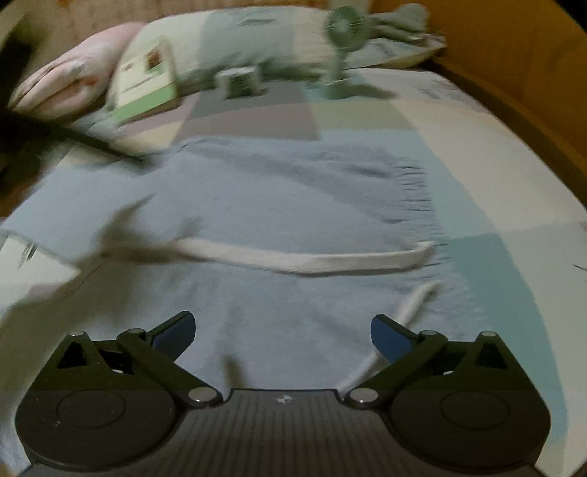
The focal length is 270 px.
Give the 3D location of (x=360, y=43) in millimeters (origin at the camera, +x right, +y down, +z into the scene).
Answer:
(134, -374, 373)

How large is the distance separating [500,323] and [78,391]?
0.877 ft

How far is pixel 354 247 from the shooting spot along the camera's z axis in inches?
8.82

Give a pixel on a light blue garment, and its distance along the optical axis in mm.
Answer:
[279, 206], 268 mm

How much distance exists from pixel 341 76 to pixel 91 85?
2.550 feet

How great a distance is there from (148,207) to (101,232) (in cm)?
7.0

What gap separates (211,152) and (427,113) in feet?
1.33

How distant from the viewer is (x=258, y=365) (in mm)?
174

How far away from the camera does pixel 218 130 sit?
40.8 cm

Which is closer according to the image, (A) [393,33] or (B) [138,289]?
(B) [138,289]

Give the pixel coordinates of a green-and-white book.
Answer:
[145,84]

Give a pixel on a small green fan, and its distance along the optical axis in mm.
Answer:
(343, 48), 395 mm

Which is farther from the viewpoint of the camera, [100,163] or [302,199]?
[100,163]

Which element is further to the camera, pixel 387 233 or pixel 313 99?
pixel 313 99

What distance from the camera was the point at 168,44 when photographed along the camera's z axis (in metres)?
0.51

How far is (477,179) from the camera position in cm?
29.3

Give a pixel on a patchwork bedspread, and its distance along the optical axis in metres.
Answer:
[495,176], 0.297 metres

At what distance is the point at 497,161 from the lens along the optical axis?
323 millimetres

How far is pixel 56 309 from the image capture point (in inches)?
8.26

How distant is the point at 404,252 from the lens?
196 millimetres

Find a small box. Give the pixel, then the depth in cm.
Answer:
[240,83], 47.2 cm

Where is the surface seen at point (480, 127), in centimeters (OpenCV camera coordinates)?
(38.5, -24.6, 39.8)
